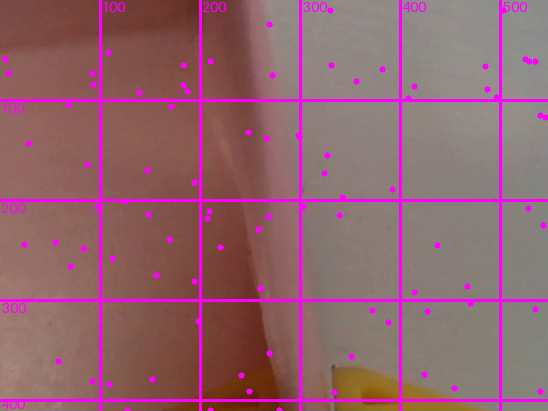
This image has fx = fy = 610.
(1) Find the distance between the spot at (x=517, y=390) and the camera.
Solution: 11.0cm.
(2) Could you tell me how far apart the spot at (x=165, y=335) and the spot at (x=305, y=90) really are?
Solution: 4.8cm.
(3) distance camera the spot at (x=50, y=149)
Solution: 10.1cm.
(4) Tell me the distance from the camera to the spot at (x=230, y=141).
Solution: 10.2cm.
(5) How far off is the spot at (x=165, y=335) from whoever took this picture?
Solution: 10.3cm.
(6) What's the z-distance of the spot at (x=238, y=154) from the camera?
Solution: 10.1cm.
